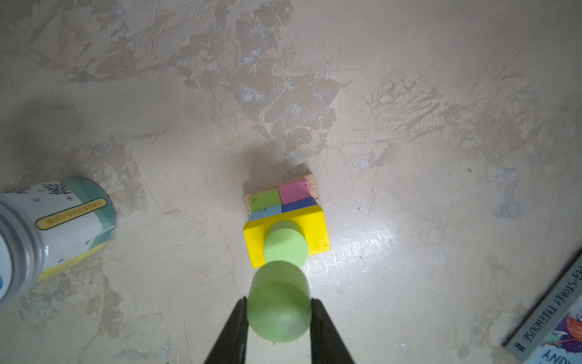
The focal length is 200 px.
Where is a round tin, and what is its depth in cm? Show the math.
Location: (47, 233)
Edge pixels: (39, 183), (60, 271)
Apparent size = √((60 − 39)² + (271 − 183)²) = 90 px
Real size ≈ 7.3 cm
Depth = focal length × real size ÷ apparent size = 200 × 7.3 ÷ 90 = 16.2 cm
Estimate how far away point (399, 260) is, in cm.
23.2
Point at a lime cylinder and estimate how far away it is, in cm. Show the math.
Location: (285, 247)
Edge pixels: (265, 240), (308, 246)
Apparent size = √((308 − 265)² + (246 − 240)²) = 43 px
Real size ≈ 2.8 cm
Depth = focal length × real size ÷ apparent size = 200 × 2.8 ÷ 43 = 13.0 cm
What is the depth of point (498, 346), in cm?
24.7
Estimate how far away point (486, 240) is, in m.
0.230
